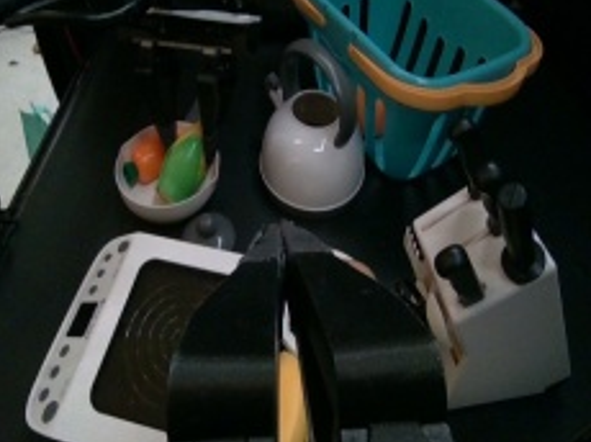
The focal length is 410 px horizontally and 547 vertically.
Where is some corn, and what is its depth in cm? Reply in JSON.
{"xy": [186, 170], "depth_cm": 41.7}
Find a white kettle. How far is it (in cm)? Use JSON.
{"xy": [314, 145], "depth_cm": 40.9}
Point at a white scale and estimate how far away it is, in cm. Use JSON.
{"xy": [155, 330], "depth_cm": 32.5}
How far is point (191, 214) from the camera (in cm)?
41.9
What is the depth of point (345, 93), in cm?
38.5
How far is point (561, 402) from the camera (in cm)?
32.0
